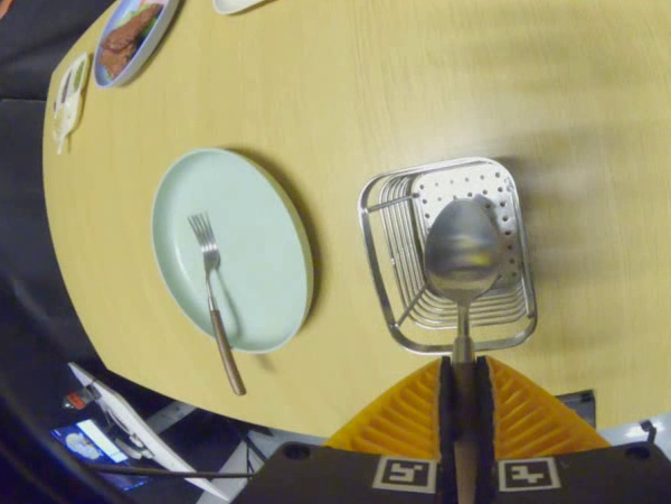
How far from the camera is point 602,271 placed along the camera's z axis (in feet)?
0.697

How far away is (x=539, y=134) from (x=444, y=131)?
0.226ft

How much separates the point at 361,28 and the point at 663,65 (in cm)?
24.6

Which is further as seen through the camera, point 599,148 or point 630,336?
point 630,336

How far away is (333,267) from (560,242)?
7.14 inches

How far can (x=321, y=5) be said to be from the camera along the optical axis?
0.247 metres

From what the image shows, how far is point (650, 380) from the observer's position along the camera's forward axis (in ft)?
0.707

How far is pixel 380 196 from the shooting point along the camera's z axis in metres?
0.261

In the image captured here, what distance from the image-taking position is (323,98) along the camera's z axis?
26.7cm

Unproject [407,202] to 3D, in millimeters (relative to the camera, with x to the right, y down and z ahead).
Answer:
(52, -42, 257)

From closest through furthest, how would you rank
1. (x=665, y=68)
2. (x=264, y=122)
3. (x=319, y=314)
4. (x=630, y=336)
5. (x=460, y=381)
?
(x=460, y=381), (x=665, y=68), (x=630, y=336), (x=264, y=122), (x=319, y=314)

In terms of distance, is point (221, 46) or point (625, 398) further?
point (221, 46)

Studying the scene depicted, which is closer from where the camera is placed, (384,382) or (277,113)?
(277,113)

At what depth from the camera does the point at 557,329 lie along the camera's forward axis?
240 millimetres

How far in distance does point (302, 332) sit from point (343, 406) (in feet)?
0.343

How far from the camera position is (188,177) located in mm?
329

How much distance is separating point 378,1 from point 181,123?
24.2 cm

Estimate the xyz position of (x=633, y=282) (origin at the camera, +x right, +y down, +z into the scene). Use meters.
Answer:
(0.218, 0.036, 0.203)

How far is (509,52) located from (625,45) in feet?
0.310

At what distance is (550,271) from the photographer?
0.753ft

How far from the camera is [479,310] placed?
257mm

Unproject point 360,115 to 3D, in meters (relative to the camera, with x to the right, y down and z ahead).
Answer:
(0.014, -0.117, 0.258)

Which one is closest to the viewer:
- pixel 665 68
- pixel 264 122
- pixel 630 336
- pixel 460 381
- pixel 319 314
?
pixel 460 381
